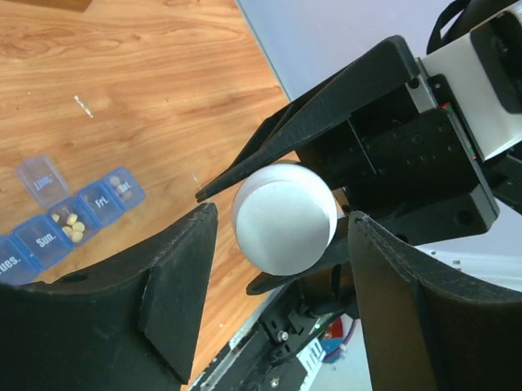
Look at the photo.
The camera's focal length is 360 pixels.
closer to the fingers: the cap located at column 282, row 217 or the organizer located at column 66, row 229 Looking at the cap located at column 282, row 217 and the organizer located at column 66, row 229, the one closer to the robot's fingers is the cap.
